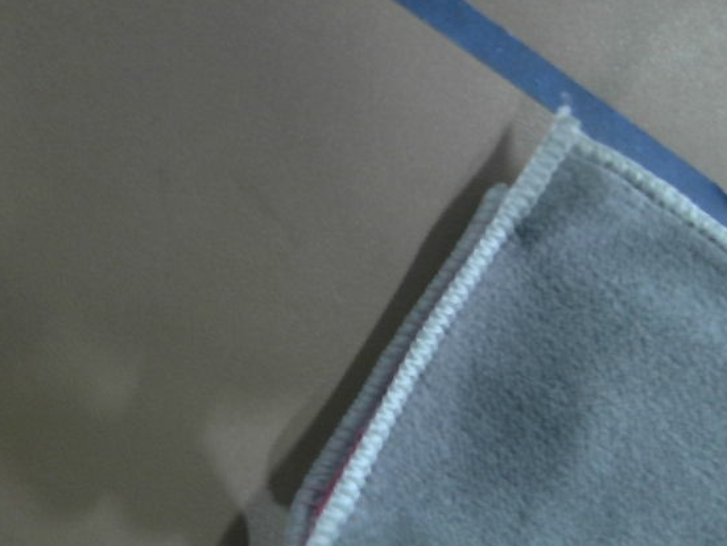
How far does the camera sit from point (280, 27)? Use a full sentence. Answer: The camera depth at point (280, 27) is 15.0 centimeters.
What is the depth value of point (45, 30)? Use a full sentence. Answer: The z-distance from the camera to point (45, 30) is 14.1 centimeters.
Tell me the distance between the camera and point (139, 362). Use a full sentence. Answer: By my estimate, point (139, 362) is 15.0 centimeters from the camera.
